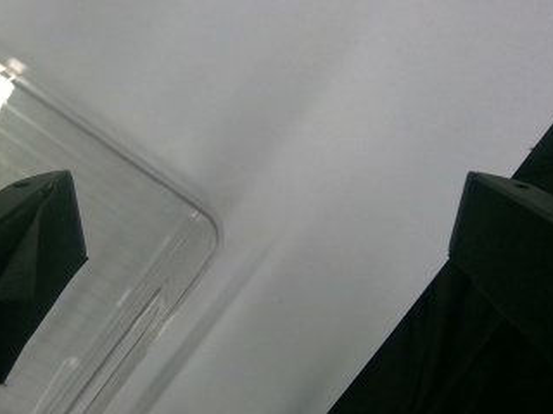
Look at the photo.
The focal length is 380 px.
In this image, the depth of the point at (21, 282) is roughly 63 millimeters.
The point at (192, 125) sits 185 millimeters from the camera.
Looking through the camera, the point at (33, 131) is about 157 millimeters away.
